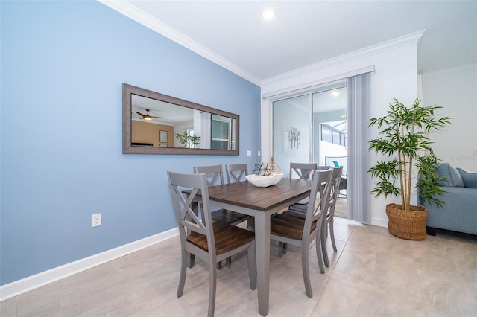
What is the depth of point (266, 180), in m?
1.861
